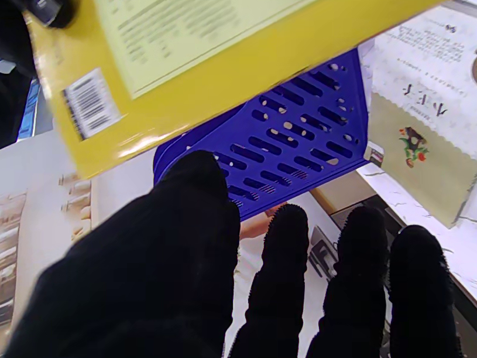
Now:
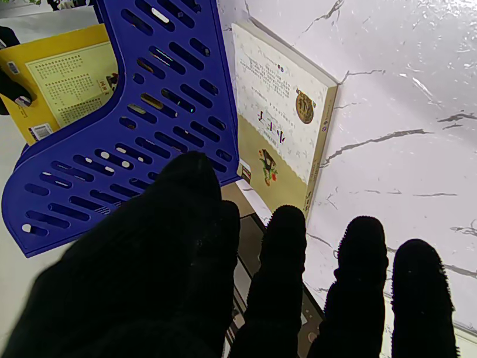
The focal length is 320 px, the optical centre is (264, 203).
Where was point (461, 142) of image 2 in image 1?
out of view
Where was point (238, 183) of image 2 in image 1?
[360, 169]
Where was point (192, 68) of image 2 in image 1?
hidden
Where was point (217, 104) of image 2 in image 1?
[345, 85]
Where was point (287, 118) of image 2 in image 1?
[453, 87]
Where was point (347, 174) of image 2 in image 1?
out of view
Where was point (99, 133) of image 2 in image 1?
[235, 128]
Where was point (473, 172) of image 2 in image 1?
out of view
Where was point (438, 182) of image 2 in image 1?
out of view
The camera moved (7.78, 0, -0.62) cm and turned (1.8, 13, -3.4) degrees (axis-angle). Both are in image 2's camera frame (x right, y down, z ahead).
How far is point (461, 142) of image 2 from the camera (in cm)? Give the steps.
Same point in image 1: out of view, so can't triangulate
Estimated depth ≈ 17.2 cm
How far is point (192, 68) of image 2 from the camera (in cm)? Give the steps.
Same point in image 1: hidden, so can't triangulate
Estimated depth ≈ 38.9 cm
